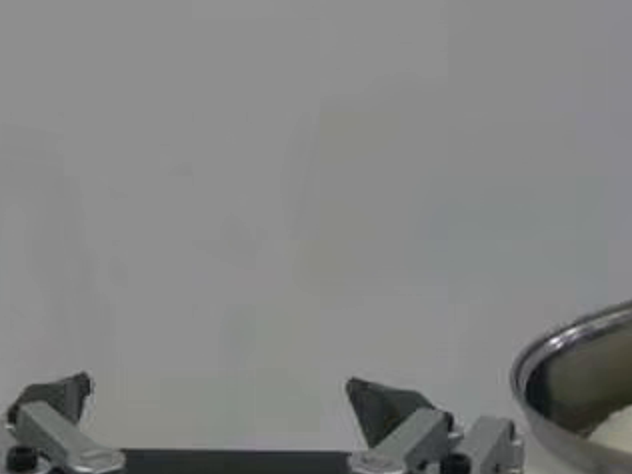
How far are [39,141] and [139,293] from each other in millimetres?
195

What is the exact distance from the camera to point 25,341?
671mm

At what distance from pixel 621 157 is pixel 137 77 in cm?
48.4

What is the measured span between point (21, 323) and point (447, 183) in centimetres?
46.9

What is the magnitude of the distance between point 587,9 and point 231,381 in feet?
1.662

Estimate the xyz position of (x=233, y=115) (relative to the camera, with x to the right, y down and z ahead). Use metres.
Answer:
(-0.087, -0.126, 0.674)

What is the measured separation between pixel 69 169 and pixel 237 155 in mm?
180

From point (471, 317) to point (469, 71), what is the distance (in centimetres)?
24.4

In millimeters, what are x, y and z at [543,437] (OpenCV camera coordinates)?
(120, 108, 384)

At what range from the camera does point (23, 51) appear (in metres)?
0.659

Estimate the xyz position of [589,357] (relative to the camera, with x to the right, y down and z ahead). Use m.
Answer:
(0.191, 0.086, 0.513)

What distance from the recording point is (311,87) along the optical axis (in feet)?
2.221

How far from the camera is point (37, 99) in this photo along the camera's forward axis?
66.2cm

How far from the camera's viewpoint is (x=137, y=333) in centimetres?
67.8

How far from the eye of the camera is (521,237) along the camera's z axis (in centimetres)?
69.4

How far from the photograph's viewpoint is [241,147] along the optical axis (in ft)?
2.217

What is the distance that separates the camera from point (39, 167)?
0.665m

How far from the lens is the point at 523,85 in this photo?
0.686 m
